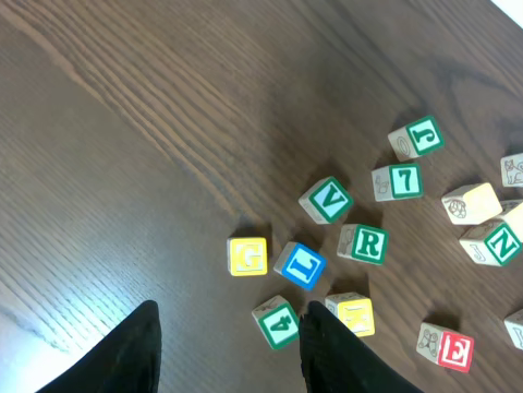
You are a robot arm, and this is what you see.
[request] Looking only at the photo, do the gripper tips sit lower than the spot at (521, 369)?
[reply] No
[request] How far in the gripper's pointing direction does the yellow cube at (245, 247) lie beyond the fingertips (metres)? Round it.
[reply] 0.17 metres
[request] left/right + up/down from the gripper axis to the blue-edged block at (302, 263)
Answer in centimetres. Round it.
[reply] 6 centimetres to the right, 11 centimetres down
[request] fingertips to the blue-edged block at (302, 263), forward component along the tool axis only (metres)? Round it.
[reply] 0.17 metres
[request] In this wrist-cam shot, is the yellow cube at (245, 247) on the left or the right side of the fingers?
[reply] Right
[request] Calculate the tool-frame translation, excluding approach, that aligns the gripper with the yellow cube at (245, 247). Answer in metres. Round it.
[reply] 0.01 metres to the right, 0.09 metres down
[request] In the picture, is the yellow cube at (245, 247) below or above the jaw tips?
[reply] Above
